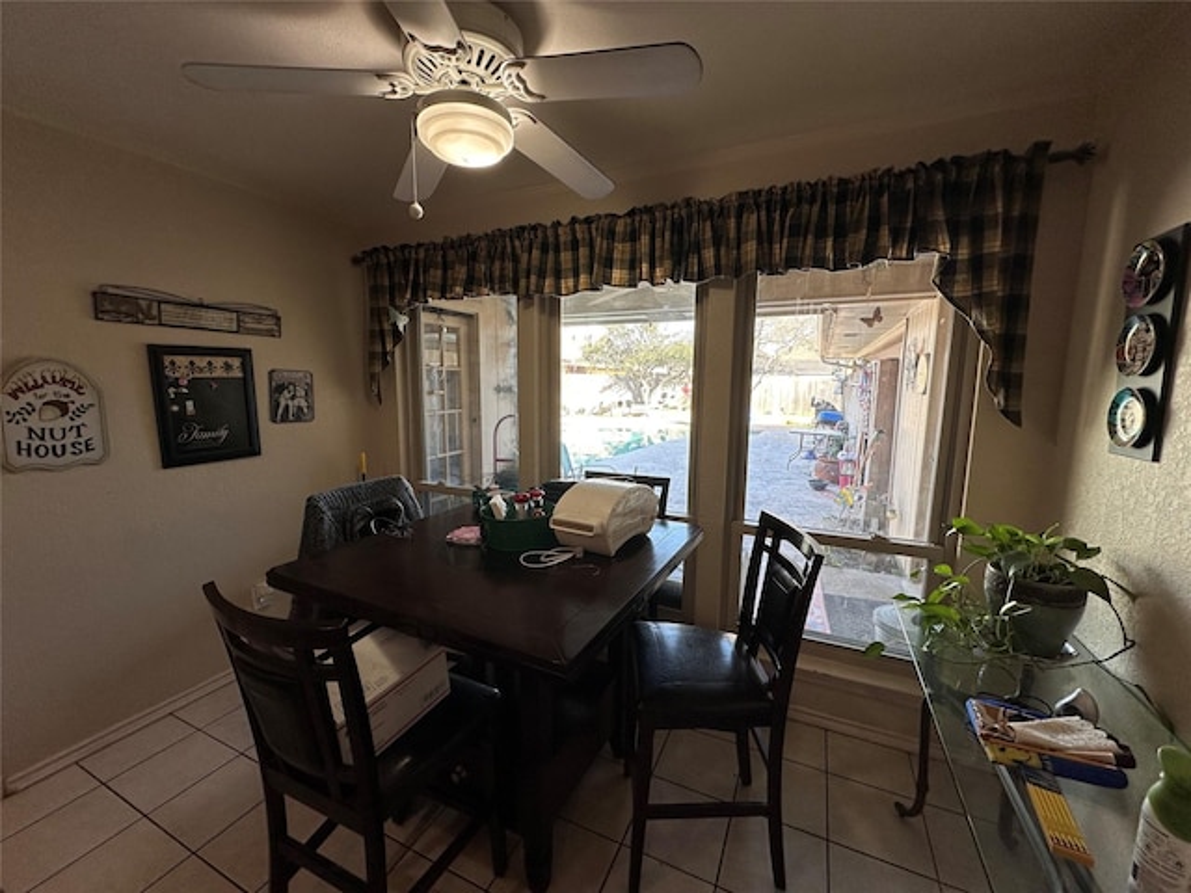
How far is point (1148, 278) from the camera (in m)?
1.208
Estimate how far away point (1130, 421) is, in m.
1.240
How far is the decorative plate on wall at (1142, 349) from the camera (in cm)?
121.4
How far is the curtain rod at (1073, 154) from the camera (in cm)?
150.6
